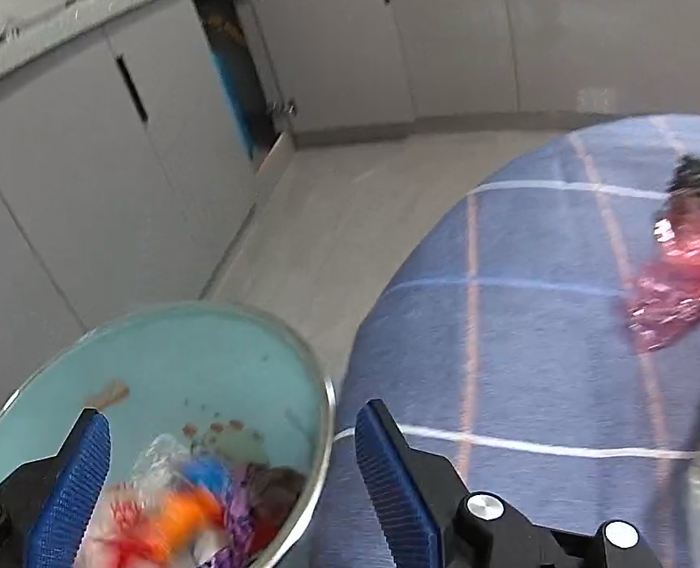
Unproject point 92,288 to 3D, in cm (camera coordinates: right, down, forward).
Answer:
(-44.7, 0.7, 79.2)

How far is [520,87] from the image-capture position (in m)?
1.543

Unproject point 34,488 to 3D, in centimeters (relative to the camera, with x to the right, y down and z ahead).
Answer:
(-5.6, 3.9, 7.3)

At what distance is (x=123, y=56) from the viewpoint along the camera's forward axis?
84.5 centimetres

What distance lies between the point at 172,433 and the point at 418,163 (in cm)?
140.7

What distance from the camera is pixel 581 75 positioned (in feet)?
4.794

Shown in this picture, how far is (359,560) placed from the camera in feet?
0.487

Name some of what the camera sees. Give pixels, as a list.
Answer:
- pink crinkled wrapper (680, 292)

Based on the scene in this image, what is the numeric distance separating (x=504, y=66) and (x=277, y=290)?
3.469 feet

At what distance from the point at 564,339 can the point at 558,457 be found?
6.2cm

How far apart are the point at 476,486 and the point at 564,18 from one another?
1631 millimetres

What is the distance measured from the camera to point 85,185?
765mm

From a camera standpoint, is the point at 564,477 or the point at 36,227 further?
the point at 36,227

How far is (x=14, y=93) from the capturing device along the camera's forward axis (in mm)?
594

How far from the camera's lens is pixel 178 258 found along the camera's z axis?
1.068 metres

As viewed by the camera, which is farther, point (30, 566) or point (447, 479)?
point (447, 479)

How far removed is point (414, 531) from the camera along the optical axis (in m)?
0.082

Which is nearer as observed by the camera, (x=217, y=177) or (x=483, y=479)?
(x=483, y=479)
